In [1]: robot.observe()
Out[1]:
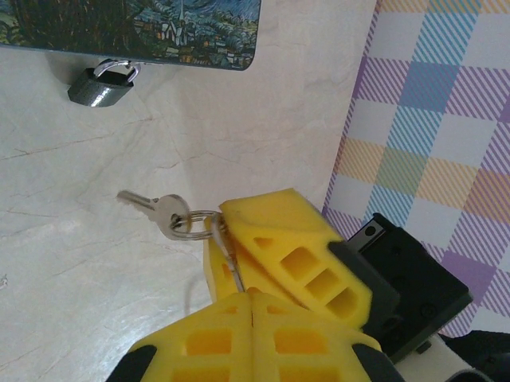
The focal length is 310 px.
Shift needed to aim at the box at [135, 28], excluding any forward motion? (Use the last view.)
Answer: 57 mm left, then 78 mm up
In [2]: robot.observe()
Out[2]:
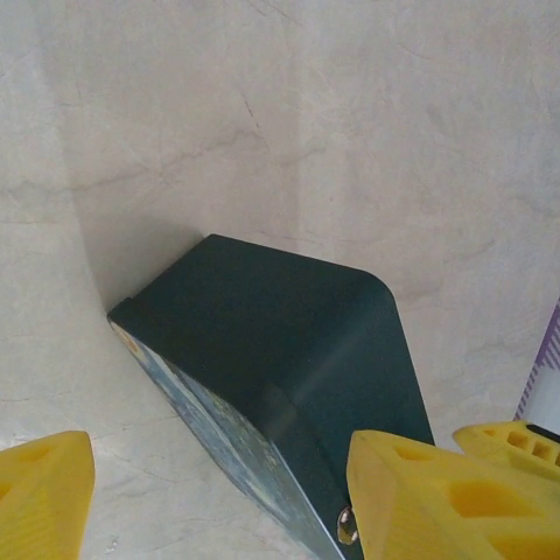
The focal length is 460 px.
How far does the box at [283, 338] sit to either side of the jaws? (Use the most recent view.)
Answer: 24 mm right
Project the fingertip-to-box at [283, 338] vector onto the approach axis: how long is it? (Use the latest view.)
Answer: Roughly 77 mm
